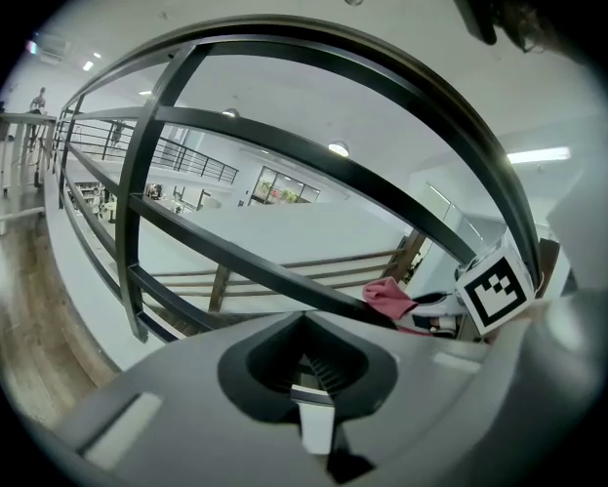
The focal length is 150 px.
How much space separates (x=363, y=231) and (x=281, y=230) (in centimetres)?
88.8

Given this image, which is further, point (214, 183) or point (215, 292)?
point (214, 183)

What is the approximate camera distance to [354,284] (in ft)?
5.316

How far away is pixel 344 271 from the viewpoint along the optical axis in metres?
1.599

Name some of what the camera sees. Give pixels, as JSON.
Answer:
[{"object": "black railing", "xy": [139, 187]}]

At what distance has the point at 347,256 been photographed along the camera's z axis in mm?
1576

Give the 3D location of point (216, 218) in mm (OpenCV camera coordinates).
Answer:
(-1040, -300, 1585)

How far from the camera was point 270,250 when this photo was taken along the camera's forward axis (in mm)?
1615

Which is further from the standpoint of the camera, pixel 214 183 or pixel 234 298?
pixel 214 183

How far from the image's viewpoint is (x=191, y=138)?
149.46 inches

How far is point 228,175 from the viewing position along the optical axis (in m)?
6.160

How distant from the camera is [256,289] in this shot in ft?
5.563

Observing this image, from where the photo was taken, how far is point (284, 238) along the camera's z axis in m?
1.586

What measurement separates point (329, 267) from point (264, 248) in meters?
0.747

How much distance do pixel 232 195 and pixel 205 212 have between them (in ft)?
20.158

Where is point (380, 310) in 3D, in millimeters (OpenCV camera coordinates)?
(115, 102, 198)

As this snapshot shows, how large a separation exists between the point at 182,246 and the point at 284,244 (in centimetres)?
144.7

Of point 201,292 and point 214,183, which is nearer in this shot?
point 201,292
